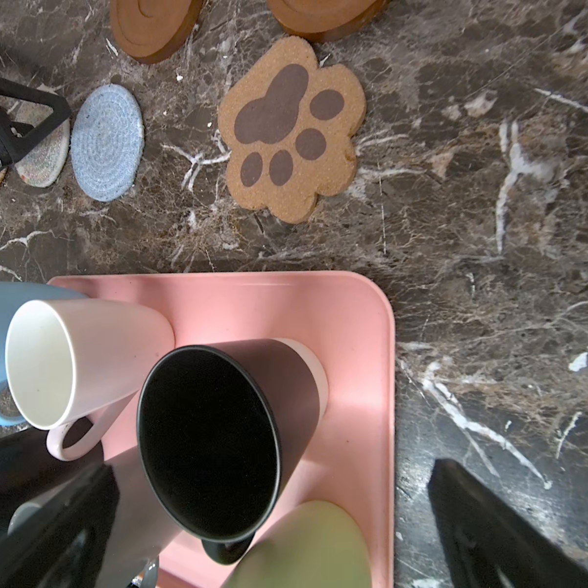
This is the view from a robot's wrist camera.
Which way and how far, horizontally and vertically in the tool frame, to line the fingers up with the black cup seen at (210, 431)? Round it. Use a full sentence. To center the black cup seen at (210, 431) on the tool axis, the gripper moves 4cm left and 9cm down.
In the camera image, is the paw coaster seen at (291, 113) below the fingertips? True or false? False.
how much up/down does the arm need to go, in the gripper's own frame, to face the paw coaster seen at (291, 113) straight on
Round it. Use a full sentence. In the gripper frame, the vertical correction needed to align with the paw coaster seen at (291, 113) is 9cm up.
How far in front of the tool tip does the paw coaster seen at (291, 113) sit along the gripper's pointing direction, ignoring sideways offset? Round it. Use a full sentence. The axial distance from the jaws to the paw coaster seen at (291, 113) is 21cm.
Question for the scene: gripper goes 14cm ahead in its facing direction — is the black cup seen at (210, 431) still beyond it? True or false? false
